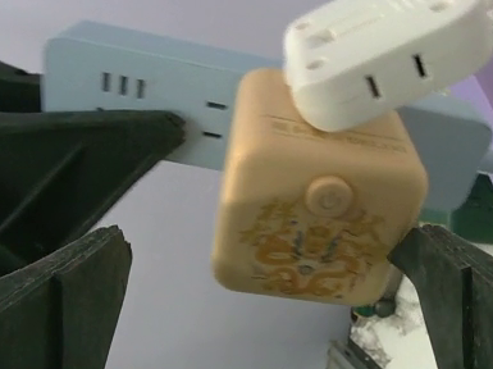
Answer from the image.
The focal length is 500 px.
Query: Scanning the picture right to left like Arabic text, which would you reach first, the white adapter at 393,42 or the beige cube adapter at 316,206?
Result: the white adapter
Query: In pixel coordinates where y counts downward from the top row, which of the white adapter at 393,42 or the beige cube adapter at 316,206 has the smaller y value?
Result: the white adapter
Query: If both were identical tools, which would look larger to this wrist camera, the white adapter at 393,42 or the light blue power strip?
Result: the white adapter
Query: If a robot asked for the leftmost of the white adapter at 393,42 and the light blue power strip picked the white adapter at 393,42, did it make a mistake?
Result: yes
Query: Where would the light blue power strip land, bottom or top, once the image is given a quarter-turn clockwise?
Result: top
Query: Which of the light blue power strip or the beige cube adapter at 316,206 survives longer if the picture is cropped upward from its bottom?
Result: the light blue power strip
